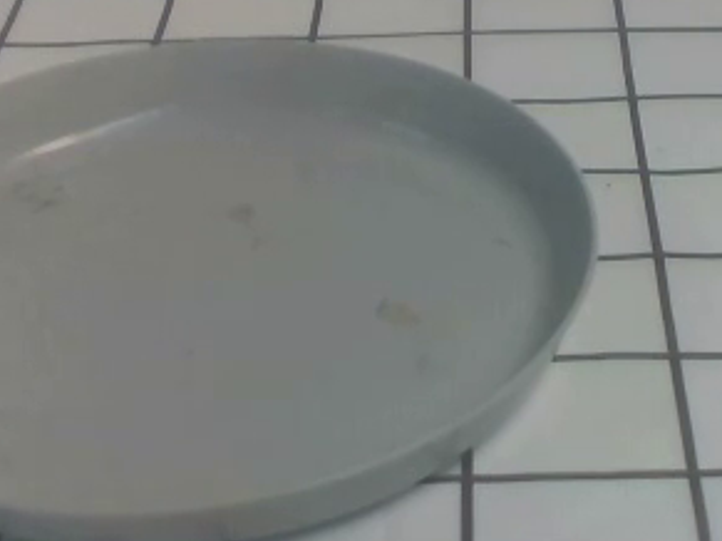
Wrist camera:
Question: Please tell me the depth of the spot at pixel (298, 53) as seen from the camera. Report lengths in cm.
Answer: ~45.0 centimeters.

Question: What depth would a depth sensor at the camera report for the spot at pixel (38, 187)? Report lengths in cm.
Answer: ~43.0 centimeters.

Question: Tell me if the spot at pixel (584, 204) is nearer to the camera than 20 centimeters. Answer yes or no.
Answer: No.

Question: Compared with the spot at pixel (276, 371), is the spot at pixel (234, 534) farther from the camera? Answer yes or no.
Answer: No.

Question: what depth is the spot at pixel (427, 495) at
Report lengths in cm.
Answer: ~32.4 centimeters.

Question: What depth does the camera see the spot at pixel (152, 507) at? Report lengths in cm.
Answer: ~32.4 centimeters.

